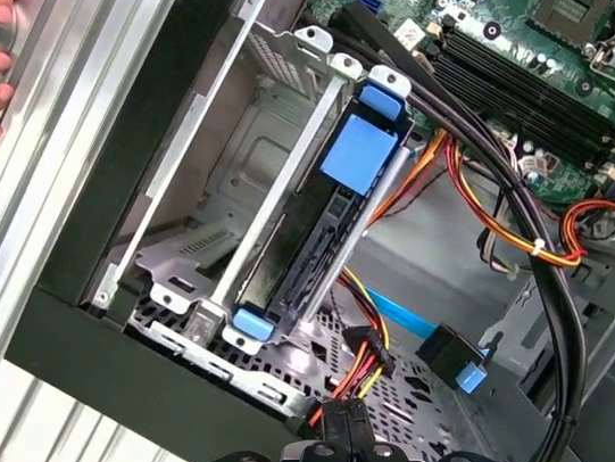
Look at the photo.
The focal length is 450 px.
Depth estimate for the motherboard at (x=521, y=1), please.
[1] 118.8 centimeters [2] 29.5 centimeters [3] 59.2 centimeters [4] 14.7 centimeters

2

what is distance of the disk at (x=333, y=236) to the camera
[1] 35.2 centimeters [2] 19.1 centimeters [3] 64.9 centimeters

2

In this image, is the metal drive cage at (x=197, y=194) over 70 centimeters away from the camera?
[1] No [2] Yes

1

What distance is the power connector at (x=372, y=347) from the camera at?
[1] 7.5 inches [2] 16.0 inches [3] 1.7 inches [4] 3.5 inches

1

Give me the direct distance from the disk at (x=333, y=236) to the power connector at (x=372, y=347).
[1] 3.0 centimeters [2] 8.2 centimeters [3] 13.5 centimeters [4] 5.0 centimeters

4

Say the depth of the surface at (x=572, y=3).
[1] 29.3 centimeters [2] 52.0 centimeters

1

